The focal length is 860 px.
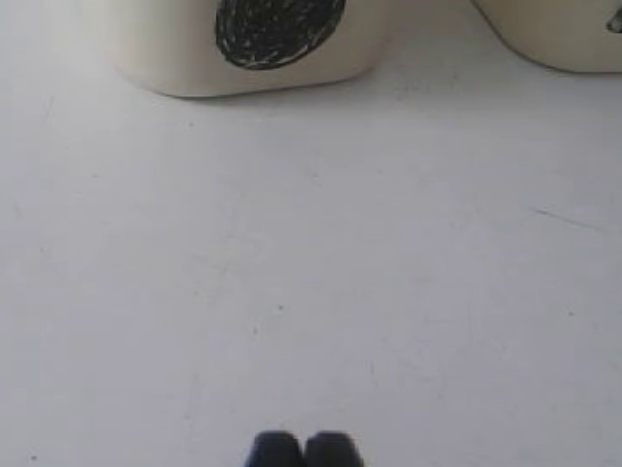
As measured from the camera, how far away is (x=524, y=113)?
0.52 meters

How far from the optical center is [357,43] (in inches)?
19.71

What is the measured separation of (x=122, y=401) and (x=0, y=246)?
0.10m

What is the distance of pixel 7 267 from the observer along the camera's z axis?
35.8cm

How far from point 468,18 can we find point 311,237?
282mm

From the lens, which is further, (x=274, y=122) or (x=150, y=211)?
(x=274, y=122)

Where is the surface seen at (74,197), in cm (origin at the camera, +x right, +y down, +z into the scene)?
(-11.0, -1.7, 40.2)

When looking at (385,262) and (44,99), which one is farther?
(44,99)

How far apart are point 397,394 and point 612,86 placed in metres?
0.32

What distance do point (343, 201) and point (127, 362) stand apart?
150 millimetres

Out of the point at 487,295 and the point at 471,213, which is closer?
the point at 487,295

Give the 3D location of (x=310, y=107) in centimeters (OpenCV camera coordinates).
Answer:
(-0.1, -7.1, 49.4)

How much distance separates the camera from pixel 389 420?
12.67 inches

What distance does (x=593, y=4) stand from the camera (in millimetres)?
527

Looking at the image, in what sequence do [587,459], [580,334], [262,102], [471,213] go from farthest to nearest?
[262,102], [471,213], [580,334], [587,459]

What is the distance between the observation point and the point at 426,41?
578mm

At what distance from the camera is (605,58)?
1.811 feet

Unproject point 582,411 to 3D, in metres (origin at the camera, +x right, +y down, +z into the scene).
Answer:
(0.106, 0.070, 0.340)

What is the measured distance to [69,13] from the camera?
534mm

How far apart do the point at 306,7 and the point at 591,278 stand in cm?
20.3

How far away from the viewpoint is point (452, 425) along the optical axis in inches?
12.80

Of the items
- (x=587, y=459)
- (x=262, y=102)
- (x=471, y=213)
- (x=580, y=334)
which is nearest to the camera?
(x=587, y=459)

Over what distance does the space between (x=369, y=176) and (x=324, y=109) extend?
65 millimetres
